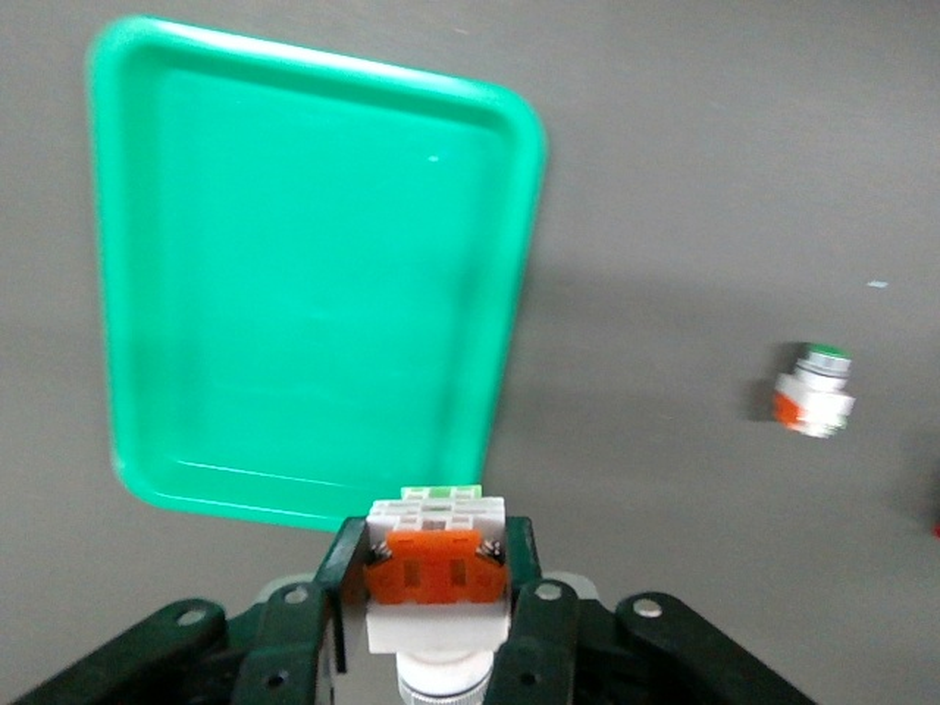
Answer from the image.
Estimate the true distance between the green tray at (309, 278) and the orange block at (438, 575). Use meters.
0.293
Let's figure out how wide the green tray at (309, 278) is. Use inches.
10.5
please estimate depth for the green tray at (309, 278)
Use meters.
0.392
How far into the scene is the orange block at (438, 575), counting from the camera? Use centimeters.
14.1
